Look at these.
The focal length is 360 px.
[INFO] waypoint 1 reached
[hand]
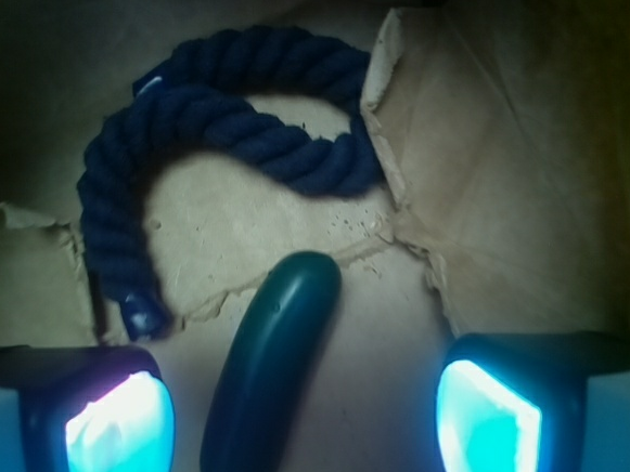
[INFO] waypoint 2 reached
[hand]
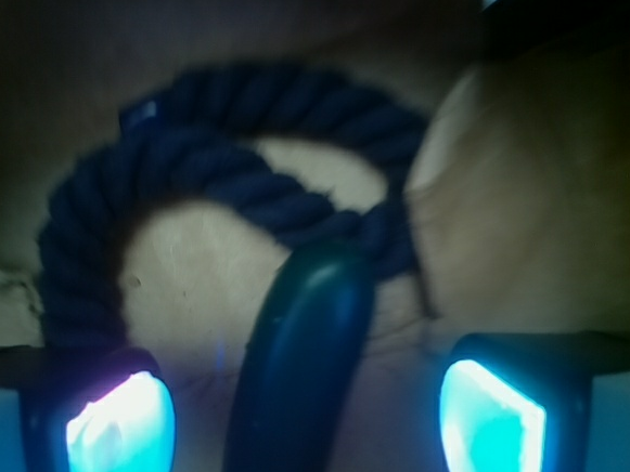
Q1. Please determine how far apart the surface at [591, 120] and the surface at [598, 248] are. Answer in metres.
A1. Approximately 0.034 m.

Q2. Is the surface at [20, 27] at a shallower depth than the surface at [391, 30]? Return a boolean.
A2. True

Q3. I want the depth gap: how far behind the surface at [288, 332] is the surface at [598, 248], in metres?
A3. Approximately 0.027 m.

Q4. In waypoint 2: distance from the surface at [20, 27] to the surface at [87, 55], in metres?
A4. Approximately 0.016 m.

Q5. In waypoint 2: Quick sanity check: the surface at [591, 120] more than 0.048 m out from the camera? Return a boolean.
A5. True

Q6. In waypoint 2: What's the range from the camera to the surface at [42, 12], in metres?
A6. Approximately 0.069 m.

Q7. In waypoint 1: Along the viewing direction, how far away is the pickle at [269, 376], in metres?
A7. Approximately 0.093 m.

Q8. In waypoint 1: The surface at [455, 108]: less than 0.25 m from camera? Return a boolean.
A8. True

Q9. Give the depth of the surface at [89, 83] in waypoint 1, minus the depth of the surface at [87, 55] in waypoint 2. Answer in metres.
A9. 0.029 m.

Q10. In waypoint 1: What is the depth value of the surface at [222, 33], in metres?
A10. Approximately 0.107 m.

